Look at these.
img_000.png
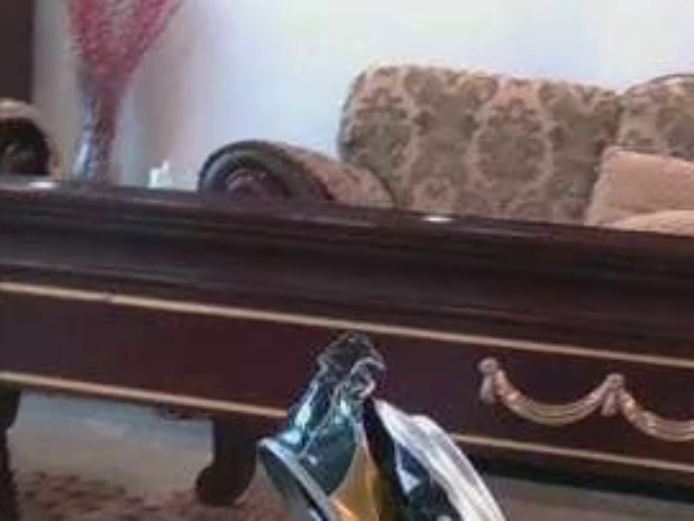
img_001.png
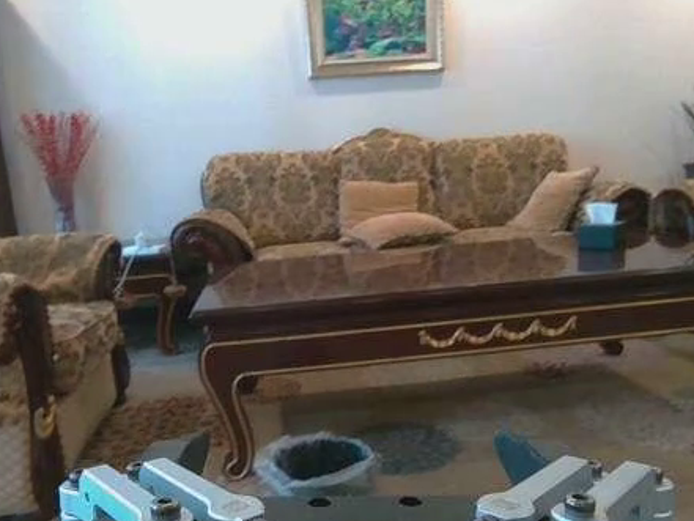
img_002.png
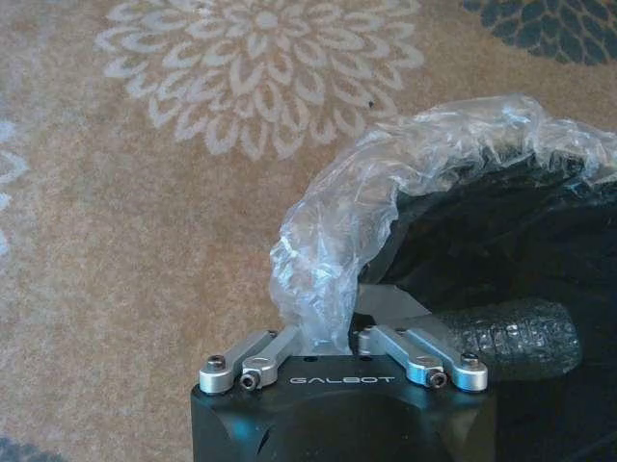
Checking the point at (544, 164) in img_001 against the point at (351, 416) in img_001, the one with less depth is the point at (351, 416) in img_001.
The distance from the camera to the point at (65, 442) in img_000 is 210.0 centimetres.
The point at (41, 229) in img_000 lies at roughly 101.1 centimetres from the camera.
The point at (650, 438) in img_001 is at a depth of 184.8 centimetres.
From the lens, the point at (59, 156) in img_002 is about 46.2 centimetres away.
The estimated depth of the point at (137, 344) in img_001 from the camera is 320.5 centimetres.
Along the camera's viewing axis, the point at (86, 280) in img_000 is 100.5 centimetres out.
